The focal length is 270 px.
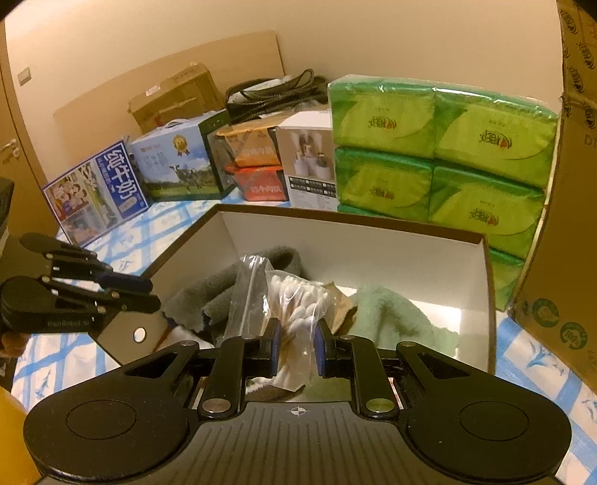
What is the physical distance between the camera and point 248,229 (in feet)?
1.23

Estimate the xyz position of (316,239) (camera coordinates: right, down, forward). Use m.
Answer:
(0.023, -0.021, 0.330)

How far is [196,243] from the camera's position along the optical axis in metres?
0.35

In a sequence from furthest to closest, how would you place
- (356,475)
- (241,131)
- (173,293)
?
(241,131) → (173,293) → (356,475)

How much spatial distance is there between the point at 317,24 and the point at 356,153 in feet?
3.75

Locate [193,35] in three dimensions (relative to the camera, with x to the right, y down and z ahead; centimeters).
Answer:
(-56.1, -120.7, 108.1)

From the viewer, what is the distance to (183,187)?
2.211ft

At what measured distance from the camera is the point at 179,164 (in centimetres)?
62.6

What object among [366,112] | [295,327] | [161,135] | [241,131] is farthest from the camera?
[161,135]

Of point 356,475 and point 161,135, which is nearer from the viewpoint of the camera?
point 356,475

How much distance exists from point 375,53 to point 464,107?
884 mm

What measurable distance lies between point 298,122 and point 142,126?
107.1cm

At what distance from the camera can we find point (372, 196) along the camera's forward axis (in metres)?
0.34

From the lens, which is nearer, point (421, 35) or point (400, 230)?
point (400, 230)

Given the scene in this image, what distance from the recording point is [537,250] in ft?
0.69

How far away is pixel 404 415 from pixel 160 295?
314 mm

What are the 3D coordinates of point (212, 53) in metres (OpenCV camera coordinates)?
(-0.459, -1.106, 1.169)

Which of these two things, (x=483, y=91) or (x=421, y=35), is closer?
(x=483, y=91)

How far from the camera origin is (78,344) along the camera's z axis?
1.178ft

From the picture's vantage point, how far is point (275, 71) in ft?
4.53

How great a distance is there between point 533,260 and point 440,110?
185 millimetres

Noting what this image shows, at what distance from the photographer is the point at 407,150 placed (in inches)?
10.91

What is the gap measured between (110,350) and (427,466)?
0.980 ft
